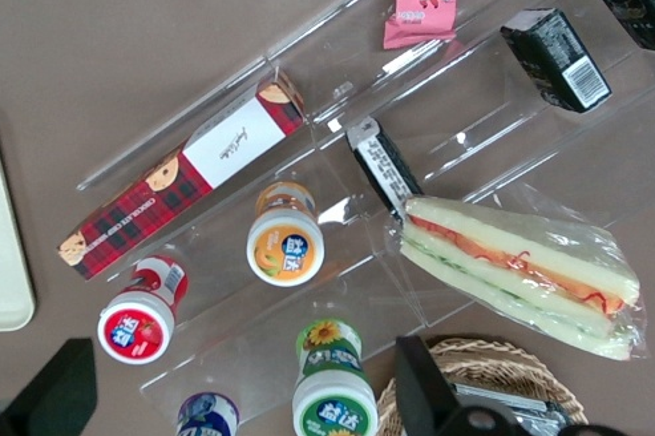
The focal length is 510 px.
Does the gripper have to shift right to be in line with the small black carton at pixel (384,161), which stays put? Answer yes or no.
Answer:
Yes.
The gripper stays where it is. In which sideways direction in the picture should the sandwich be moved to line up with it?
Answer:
Left.
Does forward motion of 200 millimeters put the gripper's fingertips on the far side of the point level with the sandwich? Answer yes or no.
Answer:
Yes.
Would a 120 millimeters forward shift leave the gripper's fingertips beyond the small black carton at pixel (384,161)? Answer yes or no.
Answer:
No.
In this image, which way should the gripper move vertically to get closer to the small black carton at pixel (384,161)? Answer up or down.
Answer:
Up.
